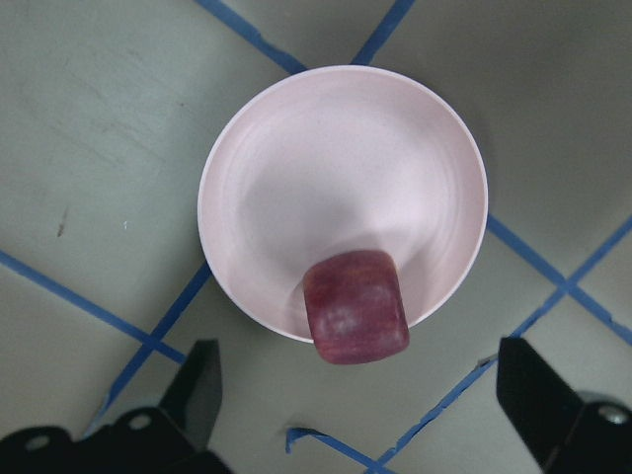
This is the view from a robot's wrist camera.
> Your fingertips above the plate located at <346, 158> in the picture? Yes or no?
No
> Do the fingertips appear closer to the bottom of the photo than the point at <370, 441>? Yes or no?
No
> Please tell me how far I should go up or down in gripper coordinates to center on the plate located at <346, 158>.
2.2 inches up
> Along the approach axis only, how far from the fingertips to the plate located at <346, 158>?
7.0 inches
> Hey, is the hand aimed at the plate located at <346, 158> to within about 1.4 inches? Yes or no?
No
